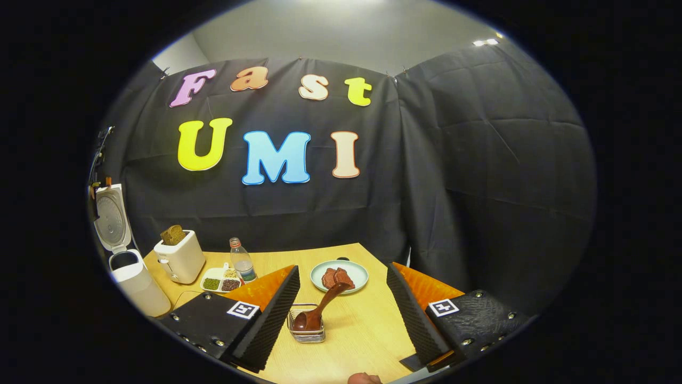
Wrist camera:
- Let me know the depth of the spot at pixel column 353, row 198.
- 39.9 in.
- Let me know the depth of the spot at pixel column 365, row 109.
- 40.3 in.
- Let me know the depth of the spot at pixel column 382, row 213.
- 40.0 in.
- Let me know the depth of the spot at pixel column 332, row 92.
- 36.4 in.
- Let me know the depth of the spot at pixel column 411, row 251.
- 34.6 in.
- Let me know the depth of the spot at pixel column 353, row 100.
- 38.6 in.
